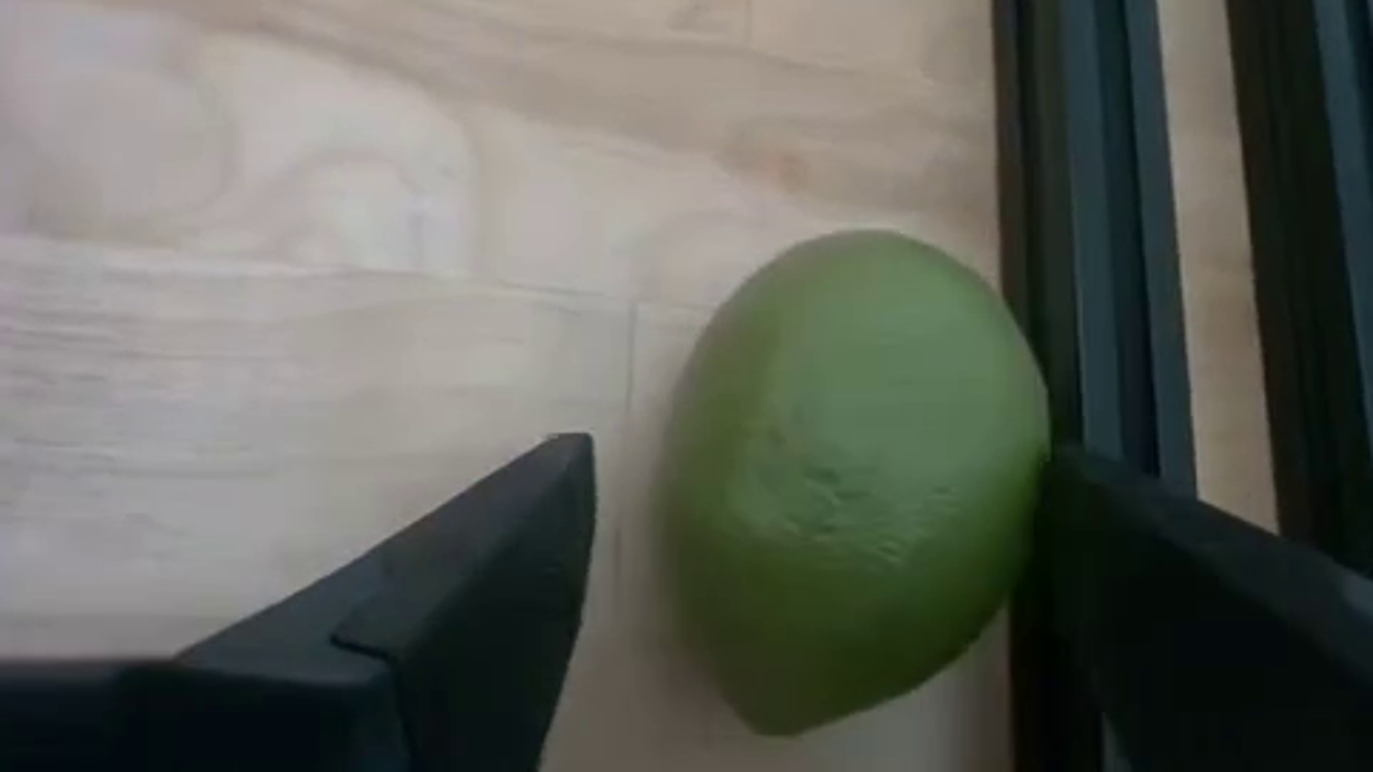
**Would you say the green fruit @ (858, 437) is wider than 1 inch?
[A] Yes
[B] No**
A

